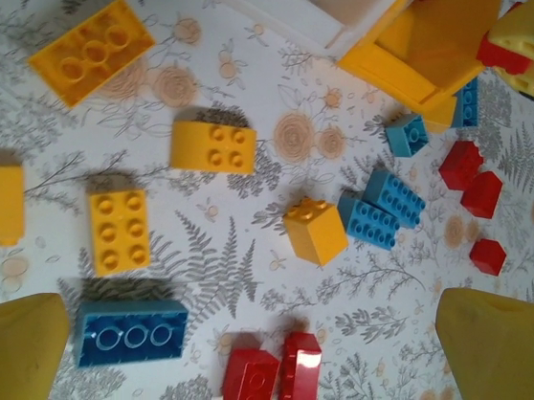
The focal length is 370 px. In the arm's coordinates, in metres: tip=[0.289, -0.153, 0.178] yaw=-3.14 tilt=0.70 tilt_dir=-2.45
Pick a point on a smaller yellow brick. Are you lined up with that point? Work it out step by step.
Smaller yellow brick: at (119, 213)
Going straight down, the gripper lands at: (115, 226)
Error right in the image: about 0.003 m
Error up in the image: about 0.007 m
Image right, in the arm's axes = (cos(yaw), sin(yaw)) = (cos(-3.14), sin(-3.14)) = (-1.000, -0.002)
Image up, in the arm's axes = (-sin(yaw), cos(yaw)) = (0.002, -1.000)
Move = error right * image right + error up * image up = 0.003 * (-1.000, -0.002) + 0.007 * (0.002, -1.000) = (-0.003, -0.007) m
Target = tip + move = (0.289, -0.153) + (-0.003, -0.007) = (0.286, -0.160) m
Length of the move = sqrt((-0.003)^2 + (-0.007)^2) = 0.008 m
Lined up (within 0.02 m)? 0.008 < 0.02, so yes
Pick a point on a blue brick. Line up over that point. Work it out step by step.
Blue brick: at (117, 332)
Going straight down, the gripper lands at: (115, 226)
Error right in the image: about -0.001 m
Error up in the image: about -0.063 m
Image right, in the arm's axes = (cos(yaw), sin(yaw)) = (cos(-3.14), sin(-3.14)) = (-1.000, -0.002)
Image up, in the arm's axes = (-sin(yaw), cos(yaw)) = (0.002, -1.000)
Move = error right * image right + error up * image up = -0.001 * (-1.000, -0.002) + (-0.063) * (0.002, -1.000) = (0.001, 0.063) m
Target = tip + move = (0.289, -0.153) + (0.001, 0.063) = (0.290, -0.090) m
Length of the move = sqrt(0.001^2 + 0.063^2) = 0.063 m
Lined up before the move (within 0.02 m)? 0.063 >= 0.02, so no
